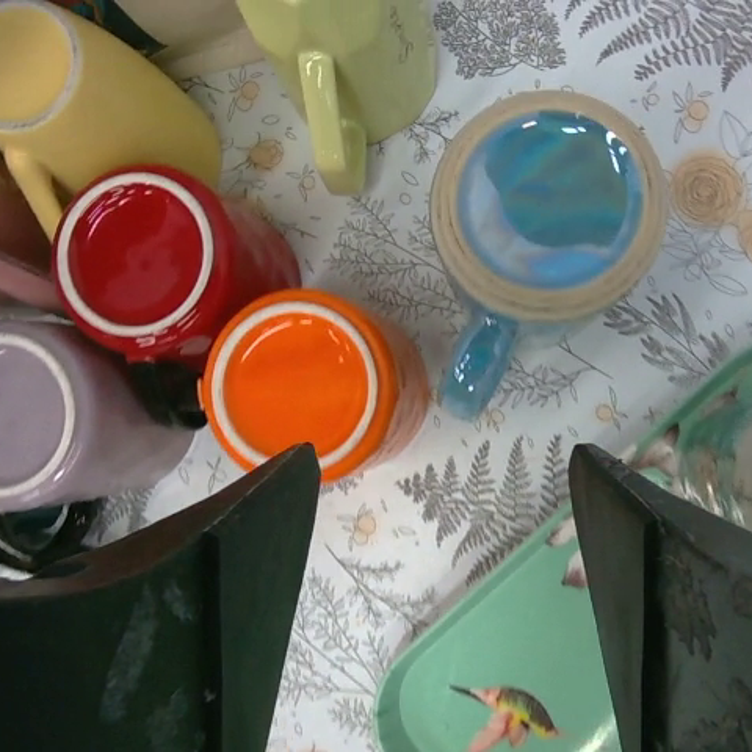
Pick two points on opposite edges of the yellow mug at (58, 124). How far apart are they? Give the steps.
Physical size ≈ 7.7 cm
Edge pixels: (6, 162), (149, 62)
Size in the image = √((149 - 6)² + (162 - 62)²) = 174 px
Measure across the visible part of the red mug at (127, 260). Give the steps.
Physical size ≈ 8.2 cm
Edge pixels: (63, 216), (222, 324)
Size in the image = √((222 - 63)² + (324 - 216)²) = 192 px
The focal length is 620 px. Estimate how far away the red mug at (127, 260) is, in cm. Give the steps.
Depth = focal length × physical size / size in the image = 620 × 8.2 / 192 = 26.5 cm
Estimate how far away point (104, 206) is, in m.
0.258
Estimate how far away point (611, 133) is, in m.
0.211
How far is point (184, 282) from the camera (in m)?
0.254
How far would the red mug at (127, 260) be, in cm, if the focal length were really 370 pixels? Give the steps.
Depth = focal length × physical size / size in the image = 370 × 8.2 / 192 = 15.8 cm
